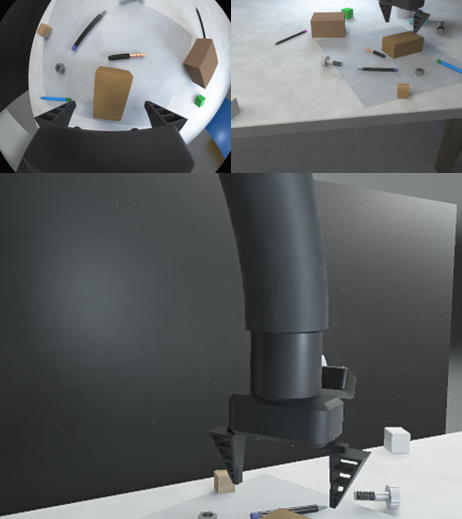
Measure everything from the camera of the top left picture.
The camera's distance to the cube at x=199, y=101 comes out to 17.2 cm.
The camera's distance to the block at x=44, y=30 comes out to 9.3 cm.
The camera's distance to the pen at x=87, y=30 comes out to 11.6 cm.
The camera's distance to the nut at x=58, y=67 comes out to 14.4 cm.
